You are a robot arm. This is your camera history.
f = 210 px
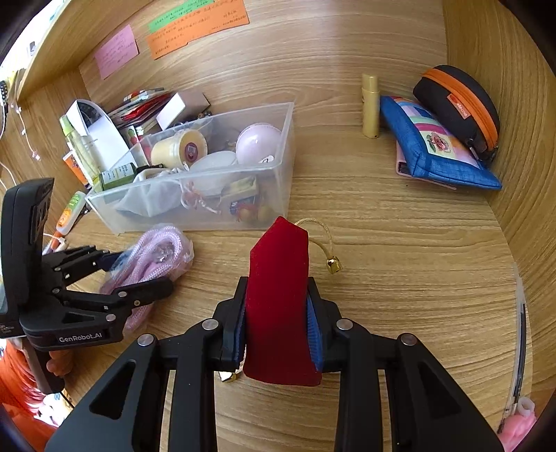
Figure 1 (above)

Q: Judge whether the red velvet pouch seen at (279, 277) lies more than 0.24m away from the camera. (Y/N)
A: N
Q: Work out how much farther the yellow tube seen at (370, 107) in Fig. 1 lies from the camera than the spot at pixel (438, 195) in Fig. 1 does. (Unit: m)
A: around 0.061m
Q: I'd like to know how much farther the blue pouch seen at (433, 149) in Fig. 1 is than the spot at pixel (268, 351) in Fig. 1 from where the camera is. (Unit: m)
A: around 0.069m
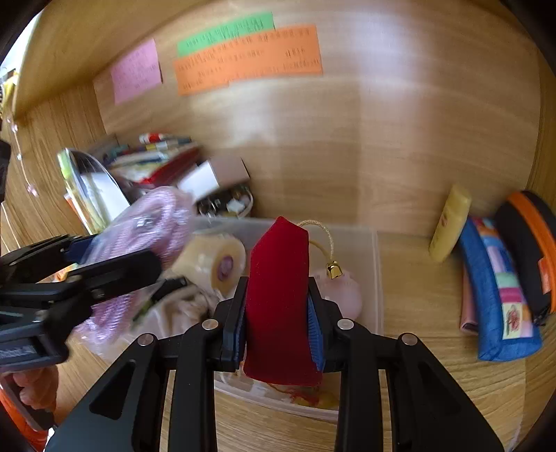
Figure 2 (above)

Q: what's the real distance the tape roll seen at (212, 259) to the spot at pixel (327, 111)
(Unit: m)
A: around 0.204m
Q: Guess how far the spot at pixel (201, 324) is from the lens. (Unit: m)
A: around 0.077m
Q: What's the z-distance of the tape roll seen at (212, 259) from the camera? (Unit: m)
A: around 0.192m
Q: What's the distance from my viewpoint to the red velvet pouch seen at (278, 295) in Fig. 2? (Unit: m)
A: around 0.095m
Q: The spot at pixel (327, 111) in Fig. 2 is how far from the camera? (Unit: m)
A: around 0.216m
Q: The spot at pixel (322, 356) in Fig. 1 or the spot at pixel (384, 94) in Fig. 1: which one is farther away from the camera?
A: the spot at pixel (384, 94) in Fig. 1
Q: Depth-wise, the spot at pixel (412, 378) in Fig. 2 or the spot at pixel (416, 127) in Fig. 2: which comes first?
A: the spot at pixel (412, 378) in Fig. 2
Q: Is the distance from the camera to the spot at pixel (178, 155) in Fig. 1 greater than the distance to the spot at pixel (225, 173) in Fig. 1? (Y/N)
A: Y
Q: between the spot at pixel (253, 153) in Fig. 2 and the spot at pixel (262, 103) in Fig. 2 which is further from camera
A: the spot at pixel (253, 153) in Fig. 2
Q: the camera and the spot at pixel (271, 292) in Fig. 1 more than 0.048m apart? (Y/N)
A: Y
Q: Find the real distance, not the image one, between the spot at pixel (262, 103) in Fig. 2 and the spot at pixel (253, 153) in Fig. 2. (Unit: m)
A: around 0.074m
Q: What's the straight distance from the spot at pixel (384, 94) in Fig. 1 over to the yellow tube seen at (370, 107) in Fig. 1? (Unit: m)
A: around 0.063m
